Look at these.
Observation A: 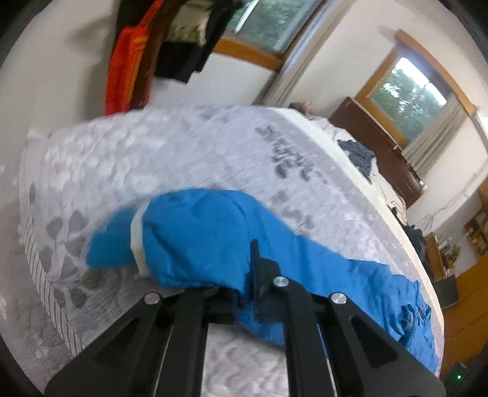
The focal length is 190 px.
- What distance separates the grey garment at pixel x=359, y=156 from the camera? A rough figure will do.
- 188 centimeters from the camera.
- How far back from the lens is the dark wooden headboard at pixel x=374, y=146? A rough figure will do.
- 210 centimeters from the camera.
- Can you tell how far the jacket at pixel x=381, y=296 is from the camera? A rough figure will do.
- 21 centimeters, roughly.
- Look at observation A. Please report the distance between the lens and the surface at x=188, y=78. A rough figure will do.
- It's about 74 centimeters away.
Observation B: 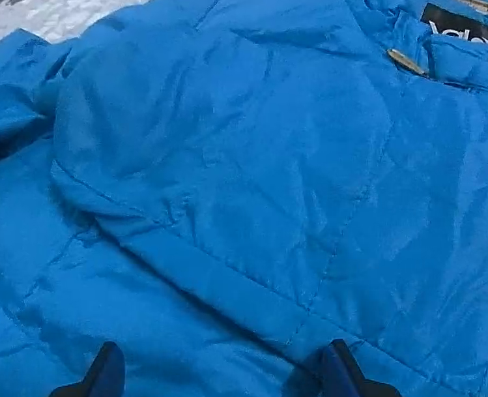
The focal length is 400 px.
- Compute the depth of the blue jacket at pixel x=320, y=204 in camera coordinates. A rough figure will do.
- 15 centimeters or so.
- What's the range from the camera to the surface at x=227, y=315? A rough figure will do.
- Roughly 13 centimeters.
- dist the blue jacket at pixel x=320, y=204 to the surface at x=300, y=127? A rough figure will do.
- I get 4 centimeters.
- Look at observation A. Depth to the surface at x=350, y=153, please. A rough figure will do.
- About 187 centimeters from the camera.
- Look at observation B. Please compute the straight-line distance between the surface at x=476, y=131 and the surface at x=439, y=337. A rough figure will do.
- It comes to 10 centimeters.
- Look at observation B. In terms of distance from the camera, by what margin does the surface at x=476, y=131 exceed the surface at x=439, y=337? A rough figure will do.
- 4 centimeters farther.
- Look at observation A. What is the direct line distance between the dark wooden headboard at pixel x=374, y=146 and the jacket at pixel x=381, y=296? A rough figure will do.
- Estimated: 265 centimeters.
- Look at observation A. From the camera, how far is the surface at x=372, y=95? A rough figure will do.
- 194 centimeters, roughly.
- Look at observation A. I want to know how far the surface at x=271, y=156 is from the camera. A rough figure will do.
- 35 centimeters from the camera.
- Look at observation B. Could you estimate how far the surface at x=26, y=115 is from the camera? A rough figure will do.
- Maybe 20 centimeters.
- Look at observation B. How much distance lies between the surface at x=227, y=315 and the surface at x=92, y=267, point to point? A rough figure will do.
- Straight line: 6 centimeters.
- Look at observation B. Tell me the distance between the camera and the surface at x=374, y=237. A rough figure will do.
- Somewhere near 13 centimeters.
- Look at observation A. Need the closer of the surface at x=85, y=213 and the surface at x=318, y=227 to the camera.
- The surface at x=85, y=213, by the look of it.
